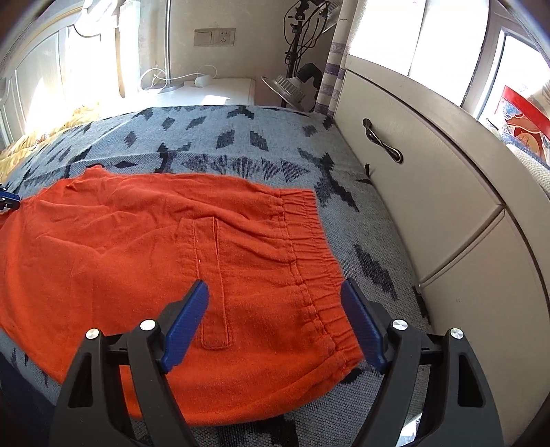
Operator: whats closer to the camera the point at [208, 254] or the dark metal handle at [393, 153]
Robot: the point at [208, 254]
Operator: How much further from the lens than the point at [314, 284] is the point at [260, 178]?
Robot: 0.110 m
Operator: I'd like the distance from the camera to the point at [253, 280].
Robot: 0.159 m
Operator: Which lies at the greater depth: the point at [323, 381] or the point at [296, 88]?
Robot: the point at [296, 88]
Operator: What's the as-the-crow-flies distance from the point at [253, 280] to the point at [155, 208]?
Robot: 0.130 m
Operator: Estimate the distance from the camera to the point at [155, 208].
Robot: 0.196 m
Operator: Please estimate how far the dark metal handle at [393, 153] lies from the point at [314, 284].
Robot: 0.218 m
